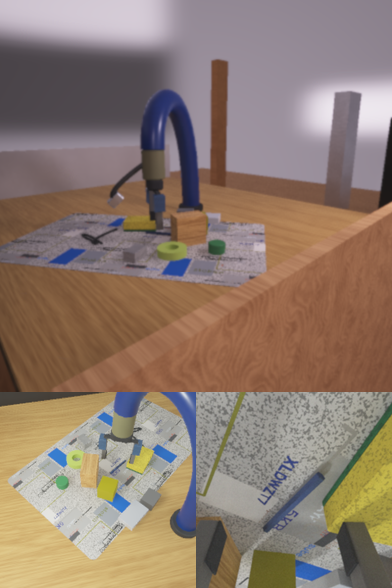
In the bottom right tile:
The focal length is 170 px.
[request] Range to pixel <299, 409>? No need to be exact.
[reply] About 10 cm.
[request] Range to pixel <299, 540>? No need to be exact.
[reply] About 18 cm.
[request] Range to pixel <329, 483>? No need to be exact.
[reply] About 13 cm.
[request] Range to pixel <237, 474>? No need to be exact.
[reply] About 12 cm.
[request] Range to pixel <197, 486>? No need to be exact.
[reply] About 13 cm.
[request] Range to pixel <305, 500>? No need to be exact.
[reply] About 14 cm.
